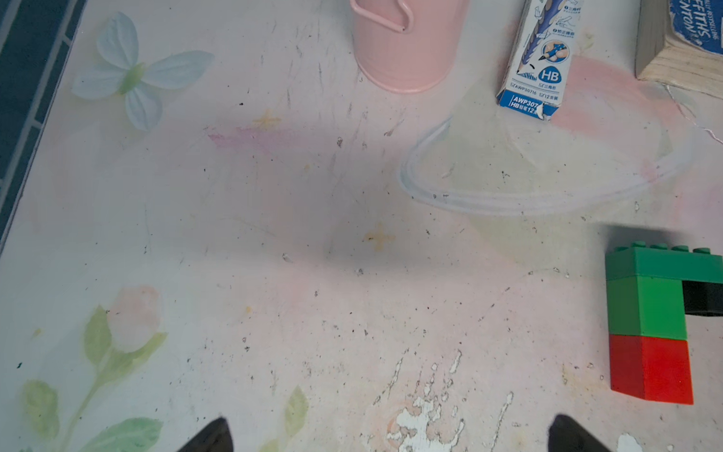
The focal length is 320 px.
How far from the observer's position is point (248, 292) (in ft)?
0.857

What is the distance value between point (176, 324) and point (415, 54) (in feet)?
0.878

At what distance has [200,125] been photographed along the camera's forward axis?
11.88 inches

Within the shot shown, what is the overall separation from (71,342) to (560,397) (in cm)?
37.2

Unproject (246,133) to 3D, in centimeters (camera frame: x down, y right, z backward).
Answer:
(-7.5, -9.9, -29.6)

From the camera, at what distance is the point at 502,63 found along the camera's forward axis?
0.962 feet

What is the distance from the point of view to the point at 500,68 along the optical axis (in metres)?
0.292

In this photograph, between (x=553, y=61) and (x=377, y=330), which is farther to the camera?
(x=553, y=61)

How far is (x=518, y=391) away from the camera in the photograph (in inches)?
8.92

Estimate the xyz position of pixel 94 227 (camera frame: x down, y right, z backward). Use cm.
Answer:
(0.2, -21.7, -28.6)

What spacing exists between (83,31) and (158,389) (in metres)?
0.317

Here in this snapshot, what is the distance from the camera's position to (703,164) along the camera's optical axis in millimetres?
257

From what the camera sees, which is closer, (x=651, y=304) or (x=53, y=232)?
(x=651, y=304)

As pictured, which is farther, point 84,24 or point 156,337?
point 84,24

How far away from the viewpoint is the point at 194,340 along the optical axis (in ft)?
0.840

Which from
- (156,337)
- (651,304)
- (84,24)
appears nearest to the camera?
(651,304)

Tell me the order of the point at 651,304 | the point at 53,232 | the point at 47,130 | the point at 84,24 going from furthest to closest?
the point at 84,24 → the point at 47,130 → the point at 53,232 → the point at 651,304

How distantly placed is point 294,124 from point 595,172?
266mm

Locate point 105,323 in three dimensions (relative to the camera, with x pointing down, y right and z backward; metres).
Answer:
(0.071, -0.196, -0.266)

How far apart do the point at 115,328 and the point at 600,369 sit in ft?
1.220

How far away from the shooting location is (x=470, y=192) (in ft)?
0.873

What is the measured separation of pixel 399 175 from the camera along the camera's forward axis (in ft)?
0.902

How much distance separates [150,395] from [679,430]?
39.1cm
